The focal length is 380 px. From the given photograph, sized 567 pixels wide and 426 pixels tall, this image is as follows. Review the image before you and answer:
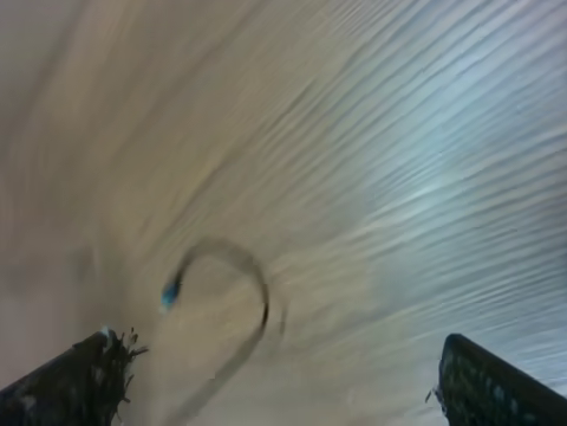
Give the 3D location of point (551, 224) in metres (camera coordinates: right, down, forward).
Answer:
(0.177, 0.007, 0.249)

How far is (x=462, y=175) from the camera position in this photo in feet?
0.894

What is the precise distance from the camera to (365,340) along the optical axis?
34.1cm

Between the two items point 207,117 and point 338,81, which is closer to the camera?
point 338,81

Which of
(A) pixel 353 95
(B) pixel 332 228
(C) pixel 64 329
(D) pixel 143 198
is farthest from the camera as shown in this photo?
(C) pixel 64 329

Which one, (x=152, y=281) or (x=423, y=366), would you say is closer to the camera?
(x=423, y=366)

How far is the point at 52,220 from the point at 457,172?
57.2 centimetres

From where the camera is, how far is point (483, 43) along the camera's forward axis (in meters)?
0.249

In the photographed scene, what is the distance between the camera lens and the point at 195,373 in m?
0.476

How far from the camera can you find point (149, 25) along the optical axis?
401mm

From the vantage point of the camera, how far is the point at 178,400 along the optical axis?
0.507 m

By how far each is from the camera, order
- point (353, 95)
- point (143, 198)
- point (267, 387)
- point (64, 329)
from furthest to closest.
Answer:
point (64, 329)
point (143, 198)
point (267, 387)
point (353, 95)

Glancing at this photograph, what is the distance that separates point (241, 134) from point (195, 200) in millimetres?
96

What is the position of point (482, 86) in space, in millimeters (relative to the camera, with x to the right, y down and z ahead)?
(134, -85, 255)

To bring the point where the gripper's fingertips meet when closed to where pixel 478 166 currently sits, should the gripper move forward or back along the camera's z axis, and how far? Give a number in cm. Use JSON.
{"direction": "forward", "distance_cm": 17.1}

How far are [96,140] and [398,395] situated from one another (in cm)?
45.0

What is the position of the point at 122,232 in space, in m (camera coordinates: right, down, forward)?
(-0.209, 0.025, 0.498)

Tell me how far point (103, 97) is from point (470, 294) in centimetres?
44.8

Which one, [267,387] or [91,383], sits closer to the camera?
[91,383]

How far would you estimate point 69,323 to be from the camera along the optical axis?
2.045ft

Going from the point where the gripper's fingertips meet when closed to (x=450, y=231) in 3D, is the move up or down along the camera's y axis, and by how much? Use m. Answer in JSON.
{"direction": "up", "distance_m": 0.021}

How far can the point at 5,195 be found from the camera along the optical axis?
25.70 inches

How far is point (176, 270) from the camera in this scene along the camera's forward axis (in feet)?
1.497

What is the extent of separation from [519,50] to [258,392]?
397 mm

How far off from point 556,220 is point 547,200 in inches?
0.57

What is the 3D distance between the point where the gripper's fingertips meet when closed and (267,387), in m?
0.357

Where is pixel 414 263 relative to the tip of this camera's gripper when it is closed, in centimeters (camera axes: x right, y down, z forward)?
(10.3, 0.5, 20.9)
